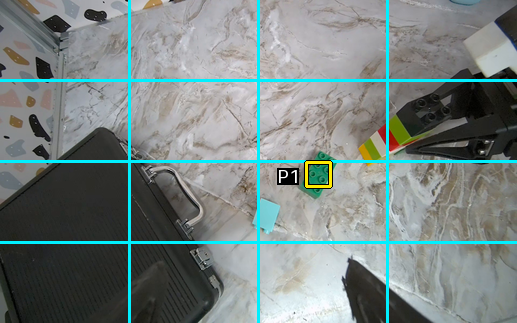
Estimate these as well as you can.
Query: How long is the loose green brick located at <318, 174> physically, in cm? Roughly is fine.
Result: 7 cm
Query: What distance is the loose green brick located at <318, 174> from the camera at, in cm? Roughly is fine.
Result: 28 cm
